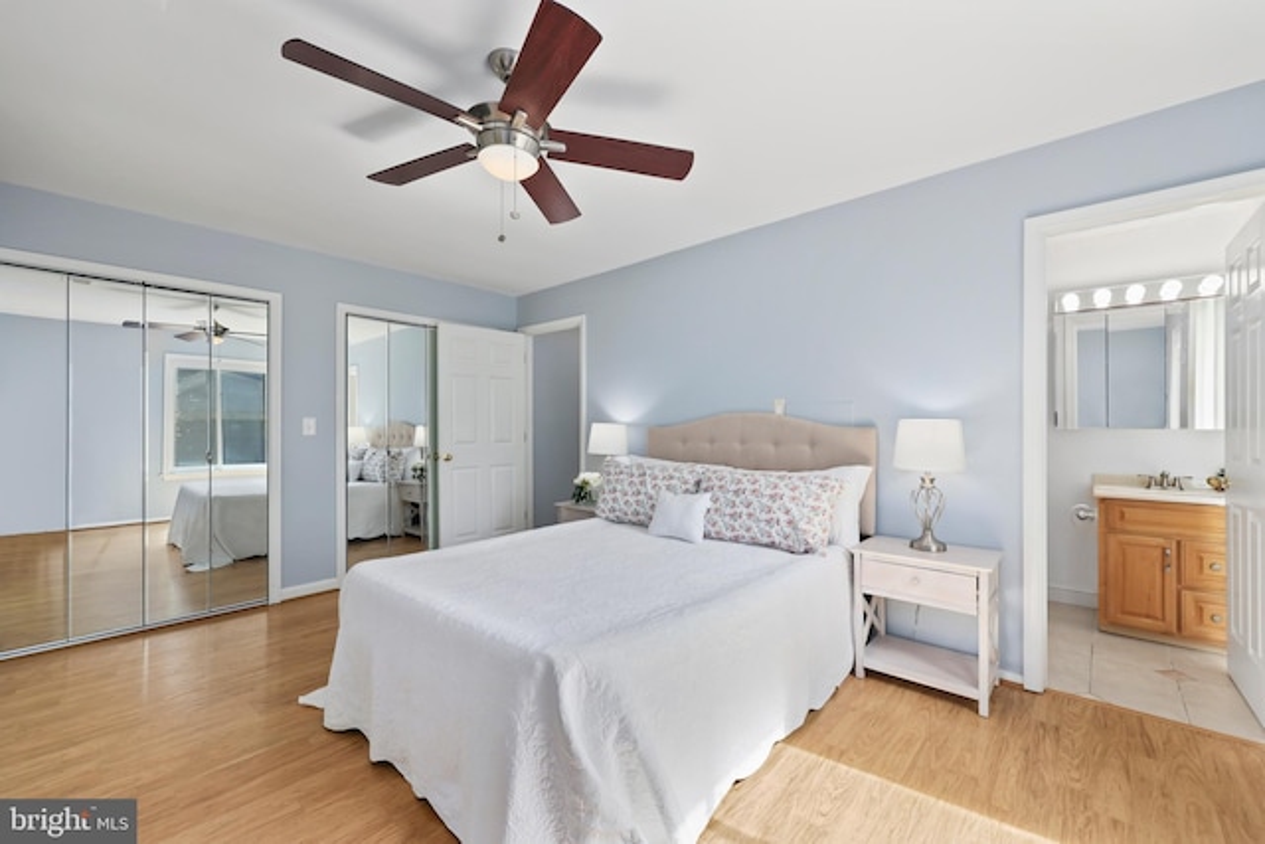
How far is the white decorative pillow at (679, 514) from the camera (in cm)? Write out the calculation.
Edge pixels: (648, 525), (705, 525)
Physical span ≈ 29.7 cm
Apparent span = 705 - 648 = 57 px
Focal length ≈ 540 px
Distance from the camera = focal length · physical span / apparent span = 540 · 29.7 / 57 = 281.4 cm
